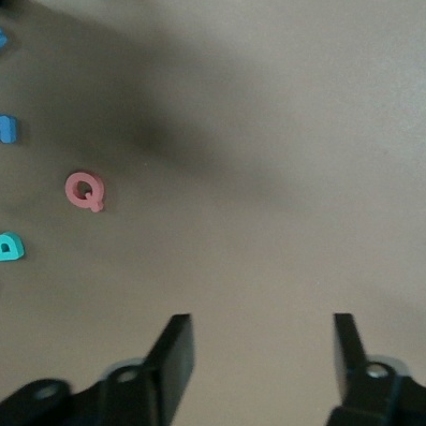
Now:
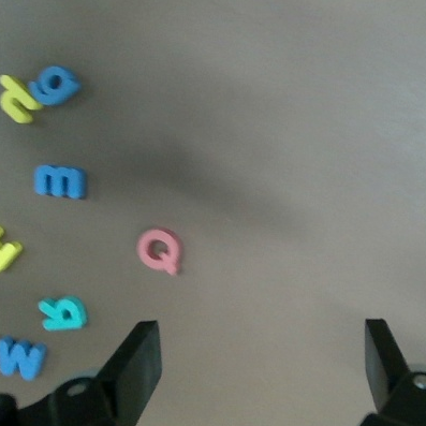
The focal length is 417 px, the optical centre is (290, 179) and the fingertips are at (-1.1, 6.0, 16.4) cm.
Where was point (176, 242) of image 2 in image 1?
[99, 184]
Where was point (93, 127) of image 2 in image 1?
[21, 78]
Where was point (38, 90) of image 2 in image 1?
out of view
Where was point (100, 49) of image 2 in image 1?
[24, 6]
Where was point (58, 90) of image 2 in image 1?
out of view
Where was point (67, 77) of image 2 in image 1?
out of view
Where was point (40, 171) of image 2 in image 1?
out of view
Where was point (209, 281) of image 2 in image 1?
[130, 219]
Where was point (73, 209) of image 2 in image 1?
[6, 152]
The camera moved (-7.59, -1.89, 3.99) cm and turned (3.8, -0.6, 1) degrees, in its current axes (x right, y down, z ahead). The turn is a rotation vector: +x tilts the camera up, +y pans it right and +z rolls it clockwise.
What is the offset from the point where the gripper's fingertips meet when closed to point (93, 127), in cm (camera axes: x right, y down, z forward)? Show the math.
In image 1: (21, 78)
Lens distortion: small
With the camera's turn undone = (21, 78) rotated by (-3.8, 0.6, -1) degrees = (29, 112)
Parallax in x = 29 - 93 = -64 px
Pixels from centre = 29 - 290 = -261 px
Depth = (focal length × move right - pixels from centre × move ahead) / parallax = (417 × (-7.59) - (-261) × 3.99) / (-64) = (-3165.03 - (-1041.39)) / (-64) = -2123.64 / (-64) = 33.2 cm
Right of the camera = (x - centre x) × depth / focal length = (93 - 290) × 33.2 / 417 = -15.7 cm
Down from the camera = (y - centre y) × depth / focal length = (127 - 179) × 33.2 / 417 = -4.1 cm
From the fingertips = (right, down, depth) - fingertips = (-15.7, -4.1, 33.2) - (-1.1, 6.0, 16.4) = (-14.6, -10.1, 16.8) cm
Between the fingers? no
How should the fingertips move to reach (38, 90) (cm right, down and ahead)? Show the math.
In image 1: out of view, so can't triangulate
Depth by eye ≈ 31.5 cm
Right of the camera ≈ -19.3 cm
Down from the camera ≈ -6.8 cm
From the fingertips = (right, down, depth) - fingertips = (-19.3, -6.8, 31.5) - (-1.1, 6.0, 16.4) = (-18.2, -12.8, 15.1) cm
Between the fingers? no
